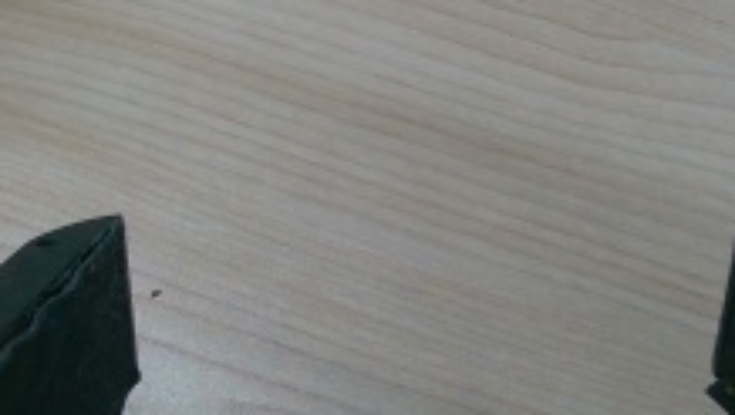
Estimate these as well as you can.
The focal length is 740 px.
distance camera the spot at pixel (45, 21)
188 mm
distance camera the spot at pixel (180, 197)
158 mm
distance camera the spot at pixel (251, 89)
177 mm
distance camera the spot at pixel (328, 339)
141 mm
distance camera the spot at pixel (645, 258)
154 mm
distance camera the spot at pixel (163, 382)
135 mm
